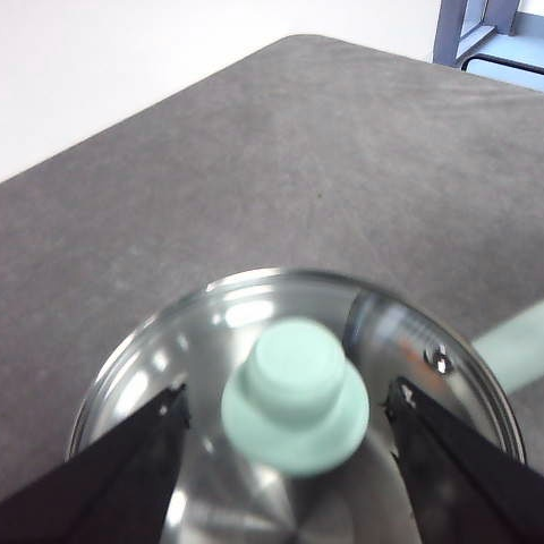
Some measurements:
gap fingertips the knob at (295, 393):
0.024 m
